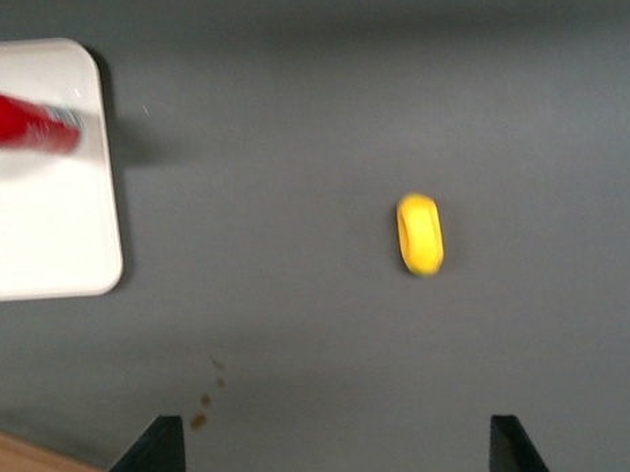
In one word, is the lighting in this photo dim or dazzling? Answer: Dim
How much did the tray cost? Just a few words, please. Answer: Can't tell from the photo.
Let me check the distance from the worktop seen at (574, 85) to point (294, 140). [cm] Answer: 30.2 centimeters
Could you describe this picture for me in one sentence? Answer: A small yellow object lies on a grey surface, with a white tray holding a red item at the left, a few brown spots near the bottom, and two dark gripper fingers at the lower edge.
Camera-to-worktop seen at (574, 85) range (cm)? Answer: 52.8 centimeters
